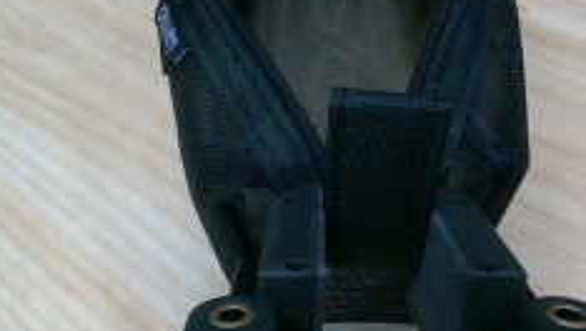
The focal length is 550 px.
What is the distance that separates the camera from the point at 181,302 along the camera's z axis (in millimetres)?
155

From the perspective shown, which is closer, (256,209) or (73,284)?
(256,209)

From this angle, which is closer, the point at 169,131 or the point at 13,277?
the point at 13,277

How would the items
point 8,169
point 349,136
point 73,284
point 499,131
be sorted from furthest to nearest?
point 8,169 > point 73,284 > point 499,131 > point 349,136

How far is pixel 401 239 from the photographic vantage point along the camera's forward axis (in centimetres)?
9.2

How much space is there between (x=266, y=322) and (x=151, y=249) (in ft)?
0.35

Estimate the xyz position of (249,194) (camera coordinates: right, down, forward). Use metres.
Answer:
(-0.008, 0.006, 0.105)

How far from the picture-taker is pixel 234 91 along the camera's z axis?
0.10 metres

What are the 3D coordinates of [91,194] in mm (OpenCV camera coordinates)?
(-67, 10, 184)

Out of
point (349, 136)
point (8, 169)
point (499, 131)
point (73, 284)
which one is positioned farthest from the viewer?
point (8, 169)

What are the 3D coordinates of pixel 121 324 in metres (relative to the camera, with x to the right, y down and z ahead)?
(-0.048, 0.045, 0.151)

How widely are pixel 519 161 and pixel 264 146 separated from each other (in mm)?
51

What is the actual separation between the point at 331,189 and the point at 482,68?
4.1 cm

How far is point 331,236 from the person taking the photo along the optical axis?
9.4 centimetres

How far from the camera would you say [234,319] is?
0.07m

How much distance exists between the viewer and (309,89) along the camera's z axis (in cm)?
21.1

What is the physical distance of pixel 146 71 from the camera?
22.6 centimetres

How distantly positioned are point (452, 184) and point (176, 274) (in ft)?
0.29

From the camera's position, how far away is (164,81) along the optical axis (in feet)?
0.72

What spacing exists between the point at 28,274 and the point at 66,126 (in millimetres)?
64

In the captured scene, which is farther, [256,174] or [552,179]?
[552,179]

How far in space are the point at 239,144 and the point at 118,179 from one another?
0.318 ft

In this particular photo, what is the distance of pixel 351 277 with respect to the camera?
0.331 feet
